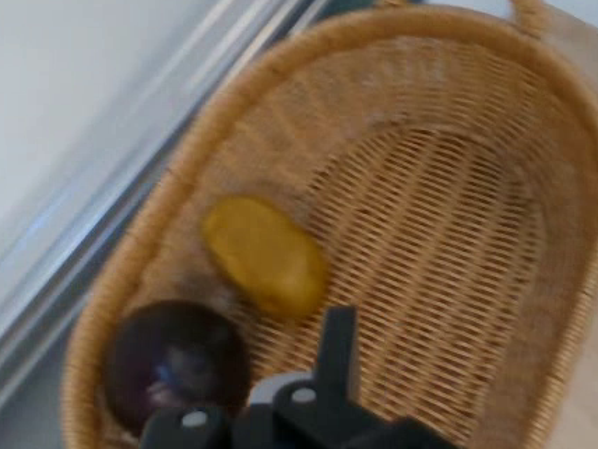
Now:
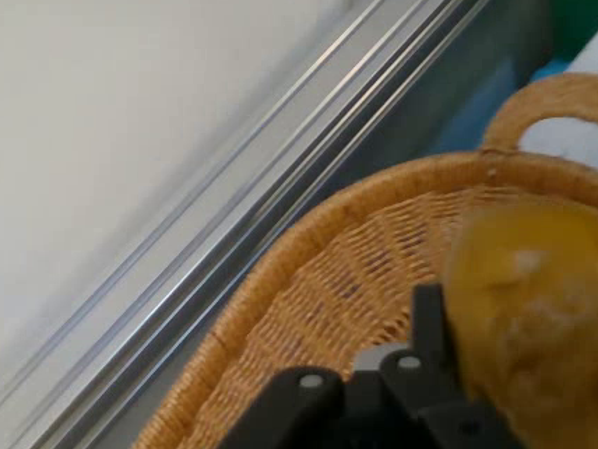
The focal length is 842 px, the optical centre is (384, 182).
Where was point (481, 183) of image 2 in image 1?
[381, 38]
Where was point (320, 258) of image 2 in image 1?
[256, 113]
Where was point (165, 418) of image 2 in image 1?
[136, 236]
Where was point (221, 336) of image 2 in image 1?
[176, 171]
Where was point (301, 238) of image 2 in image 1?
[236, 92]
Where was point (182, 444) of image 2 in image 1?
[151, 262]
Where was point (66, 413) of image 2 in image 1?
[46, 287]
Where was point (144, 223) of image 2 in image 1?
[98, 131]
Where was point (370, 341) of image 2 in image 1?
[304, 183]
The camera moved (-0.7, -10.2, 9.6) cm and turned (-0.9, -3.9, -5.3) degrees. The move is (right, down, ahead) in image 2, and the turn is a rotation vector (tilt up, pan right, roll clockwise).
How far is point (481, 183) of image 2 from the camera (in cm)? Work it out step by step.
Match in image 1: (381, 38)
Lens distortion: small
Without the rotation = (381, 38) rotated by (0.9, 3.9, 5.3) degrees = (452, 27)
Parallax in y = 27 − 183 = -156 px
Pixels from centre = 27 − 182 = -155 px
Depth = (focal length × move down − pixels from centre × move ahead) ÷ parallax = (842 × (-10.2) − (-155) × 9.6) ÷ (-156) = (-8588.4 − (-1488)) ÷ (-156) = -7100.4 ÷ (-156) = 45.5 cm
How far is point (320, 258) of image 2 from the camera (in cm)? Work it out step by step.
Match in image 1: (256, 113)
Lens distortion: small
Without the rotation = (256, 113) rotated by (0.9, 3.9, 5.3) degrees = (321, 91)
Parallax in y = 91 − 258 = -167 px
Pixels from centre = 91 − 182 = -91 px
Depth = (focal length × move down − pixels from centre × move ahead) ÷ parallax = (842 × (-10.2) − (-91) × 9.6) ÷ (-167) = (-8588.4 − (-873.6)) ÷ (-167) = -7714.8 ÷ (-167) = 46.2 cm
